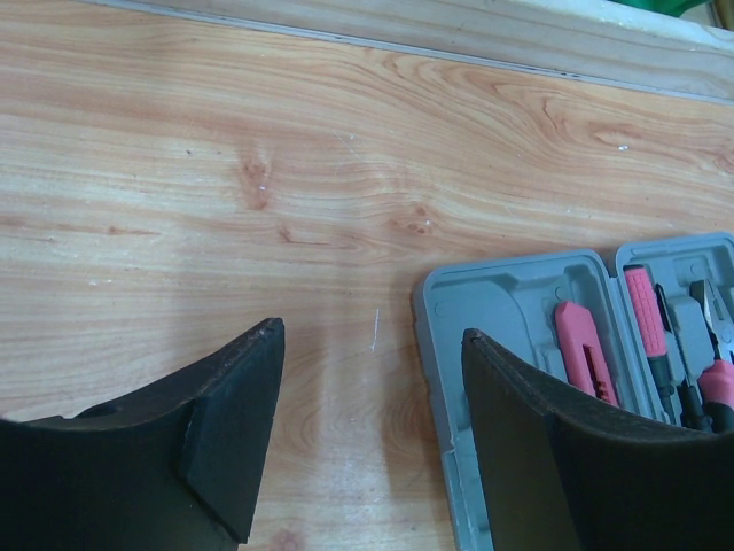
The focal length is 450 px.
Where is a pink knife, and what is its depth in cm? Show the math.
Pixel: (585, 362)
Endpoints: (564, 360), (601, 350)
Size in pixels = sqrt((601 - 564)**2 + (360 - 350)**2) = 38 px
Physical size ~ 2.3 cm
Distance from the camera = focal length * physical size / size in pixels = 450 * 2.3 / 38 = 27.2 cm
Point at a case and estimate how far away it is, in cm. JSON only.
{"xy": [505, 303], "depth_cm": 25.3}
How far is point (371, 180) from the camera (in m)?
0.247
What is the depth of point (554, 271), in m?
0.251
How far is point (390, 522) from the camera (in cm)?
21.2
